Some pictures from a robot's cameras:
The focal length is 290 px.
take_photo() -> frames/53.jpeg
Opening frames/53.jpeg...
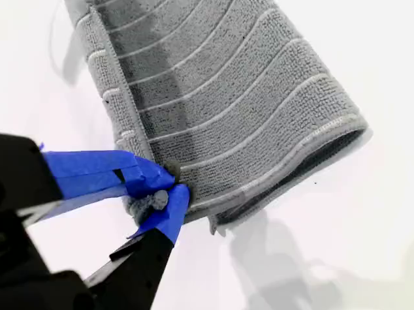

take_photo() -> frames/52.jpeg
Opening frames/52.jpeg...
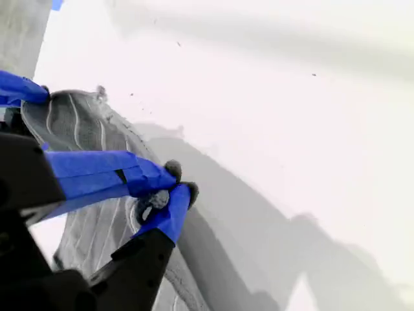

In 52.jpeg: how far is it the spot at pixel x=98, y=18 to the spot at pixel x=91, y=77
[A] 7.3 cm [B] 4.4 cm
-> [A]
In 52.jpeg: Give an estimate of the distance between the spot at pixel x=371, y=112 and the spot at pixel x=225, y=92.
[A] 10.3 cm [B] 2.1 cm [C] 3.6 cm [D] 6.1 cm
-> [A]
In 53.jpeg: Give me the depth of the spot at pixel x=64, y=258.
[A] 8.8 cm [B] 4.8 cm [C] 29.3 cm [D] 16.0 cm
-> [C]
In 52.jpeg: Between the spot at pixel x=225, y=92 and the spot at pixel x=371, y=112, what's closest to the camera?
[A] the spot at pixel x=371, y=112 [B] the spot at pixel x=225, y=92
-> [A]
